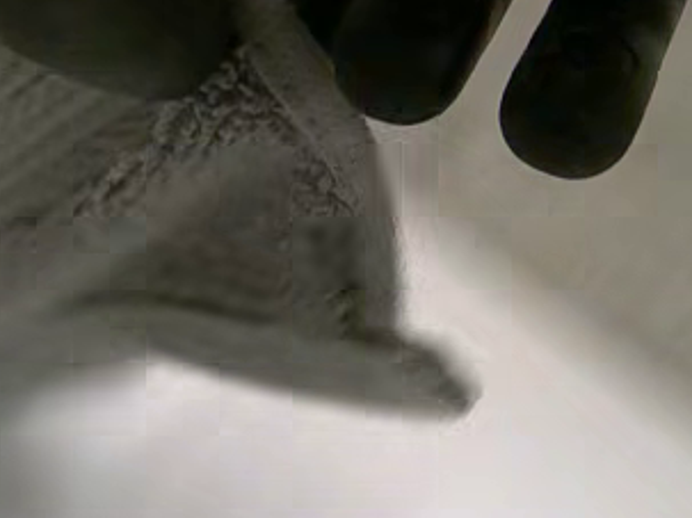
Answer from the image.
Q: Estimate how far the point at (622, 402) lies from the point at (624, 393) in the physical scene. [centimetres] Format: JSON
A: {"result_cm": 1.1}
Q: How far apart, point to point, are the point at (617, 247) and the point at (647, 363)? [centimetres] Format: JSON
A: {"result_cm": 9.0}
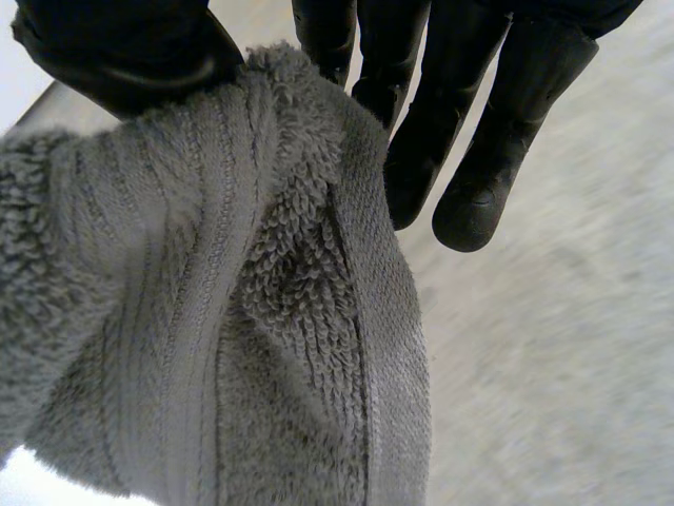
Q: Estimate how far the point at (474, 351) lies from the point at (572, 112) in the physical scene. [centimetres] Format: JSON
A: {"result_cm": 34.2}
Q: How far apart, point to point, are the point at (612, 478) and the point at (648, 166)? [centimetres] Format: JSON
A: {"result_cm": 38.0}
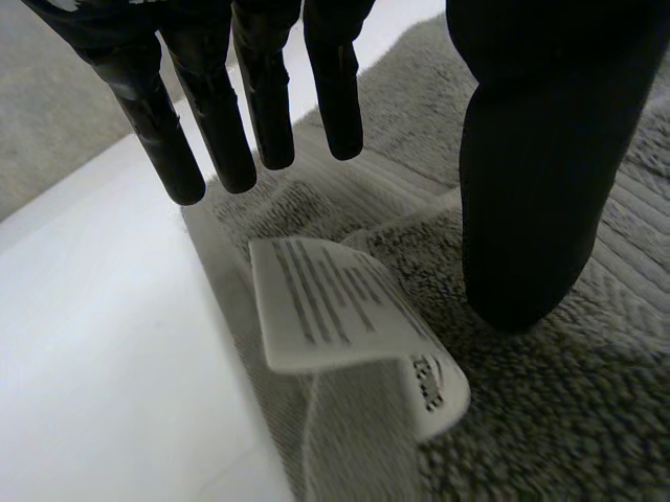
Q: Estimate how far the point at (65, 177) lies from the point at (51, 51) in the physical scene. [centimetres] Format: JSON
A: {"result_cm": 15.4}
Q: How far apart, point to point, are the point at (7, 155) and the point at (51, 114)? [centimetres] Format: JSON
A: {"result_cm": 7.5}
